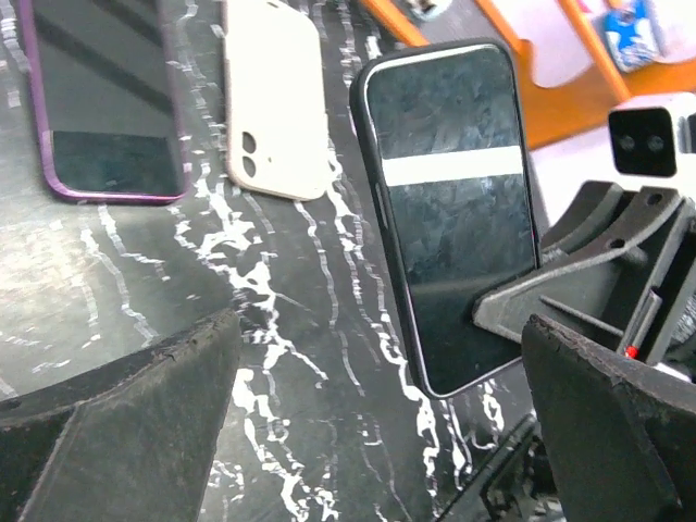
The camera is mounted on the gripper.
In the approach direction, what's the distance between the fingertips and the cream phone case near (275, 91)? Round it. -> Around 9 in
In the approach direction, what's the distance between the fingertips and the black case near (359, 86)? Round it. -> Around 3 in
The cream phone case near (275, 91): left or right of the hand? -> Left
